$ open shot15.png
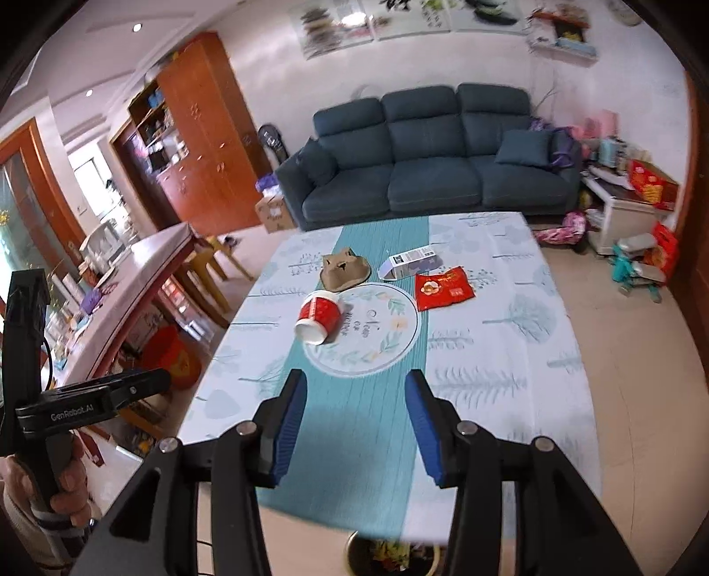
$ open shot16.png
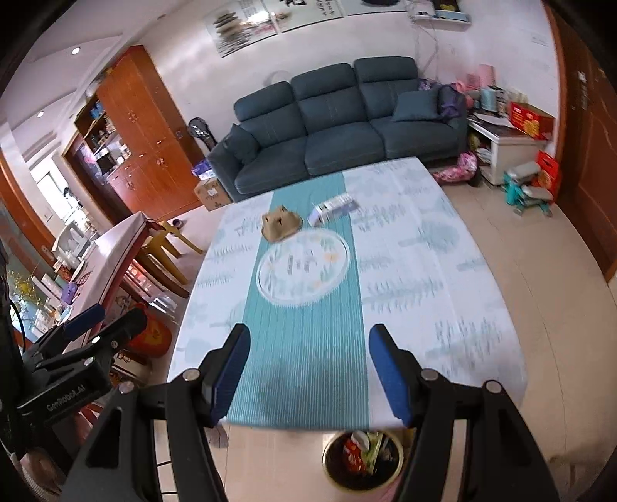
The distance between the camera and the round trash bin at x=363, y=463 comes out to 56cm.
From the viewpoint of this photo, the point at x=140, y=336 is 112cm away.
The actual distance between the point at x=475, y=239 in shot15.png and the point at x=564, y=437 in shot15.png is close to 43cm.
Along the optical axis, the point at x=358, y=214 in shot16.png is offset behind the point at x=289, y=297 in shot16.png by 9cm.
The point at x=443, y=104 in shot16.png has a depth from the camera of 121cm.
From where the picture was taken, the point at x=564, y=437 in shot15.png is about 23cm away.
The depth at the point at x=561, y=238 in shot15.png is 121cm.
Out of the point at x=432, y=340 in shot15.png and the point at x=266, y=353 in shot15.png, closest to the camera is the point at x=432, y=340 in shot15.png.
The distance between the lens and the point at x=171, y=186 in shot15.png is 244cm.
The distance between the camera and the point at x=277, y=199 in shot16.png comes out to 69cm.
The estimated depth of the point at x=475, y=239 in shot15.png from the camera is 53cm.
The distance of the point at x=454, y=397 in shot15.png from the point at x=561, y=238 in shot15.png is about 149cm.
